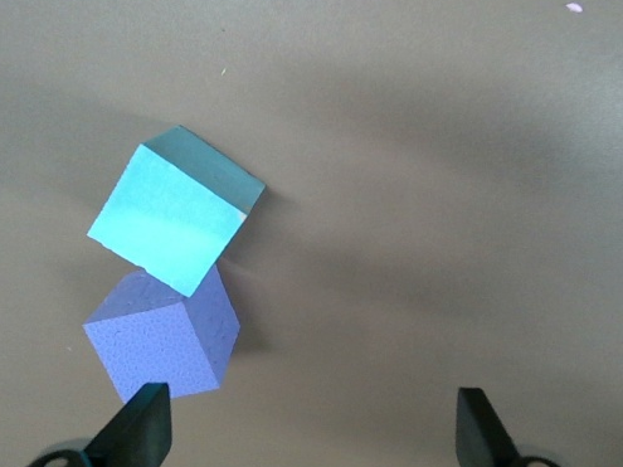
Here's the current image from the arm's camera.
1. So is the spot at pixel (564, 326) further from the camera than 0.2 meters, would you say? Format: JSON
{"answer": true}
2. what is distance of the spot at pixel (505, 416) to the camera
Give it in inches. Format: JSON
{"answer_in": 14.1}
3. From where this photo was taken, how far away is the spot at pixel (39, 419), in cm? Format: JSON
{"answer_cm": 38.2}
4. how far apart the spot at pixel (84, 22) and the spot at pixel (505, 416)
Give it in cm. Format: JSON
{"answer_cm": 37.9}
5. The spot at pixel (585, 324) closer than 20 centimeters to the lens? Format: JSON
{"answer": false}
